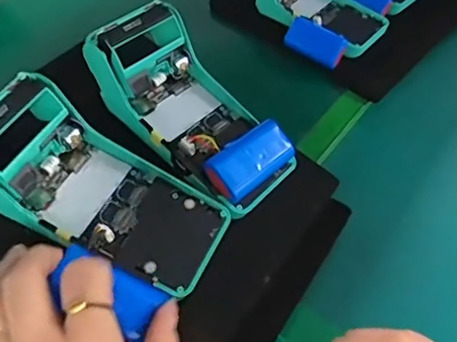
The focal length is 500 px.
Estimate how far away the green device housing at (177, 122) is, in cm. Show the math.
Edges: (109, 23), (262, 200)
Physical size ≈ 17.4 cm
Size in the image = √((262 - 109)² + (200 - 23)²) = 234 px
Distance = focal length × physical size / size in the image = 500 × 17.4 / 234 = 37.2 cm
